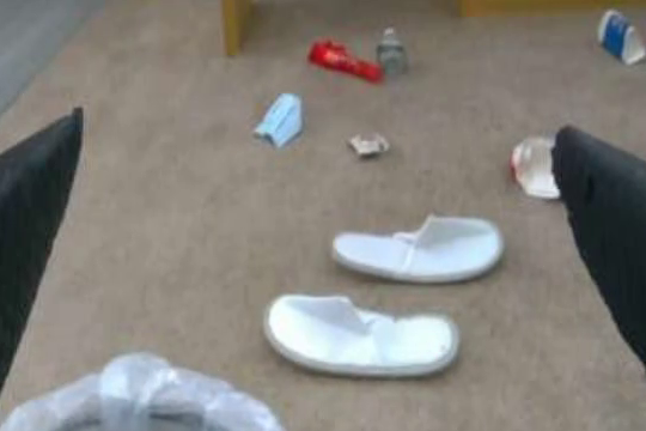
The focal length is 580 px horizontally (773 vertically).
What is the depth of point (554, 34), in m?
1.495
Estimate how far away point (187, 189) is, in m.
1.128
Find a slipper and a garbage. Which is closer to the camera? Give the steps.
Slipper: pixel (324, 334), depth: about 78.8 cm
Garbage: pixel (620, 37), depth: about 134.5 cm
Compare the depths: 78.8 < 134.5
Answer: slipper
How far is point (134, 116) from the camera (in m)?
1.382
